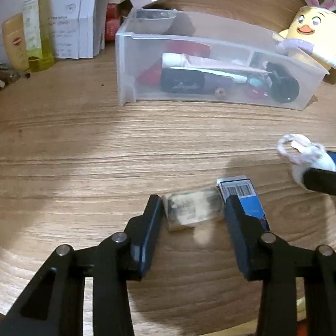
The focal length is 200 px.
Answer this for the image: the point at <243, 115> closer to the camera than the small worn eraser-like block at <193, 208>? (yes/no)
No.

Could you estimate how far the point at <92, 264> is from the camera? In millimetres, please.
Approx. 72 mm.

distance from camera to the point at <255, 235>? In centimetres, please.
Approx. 7.9 cm.

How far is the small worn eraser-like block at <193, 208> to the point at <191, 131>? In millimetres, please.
Approx. 84 mm.

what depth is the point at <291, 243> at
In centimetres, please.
Approx. 11.8 cm.

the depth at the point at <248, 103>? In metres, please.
Approx. 0.215 m.

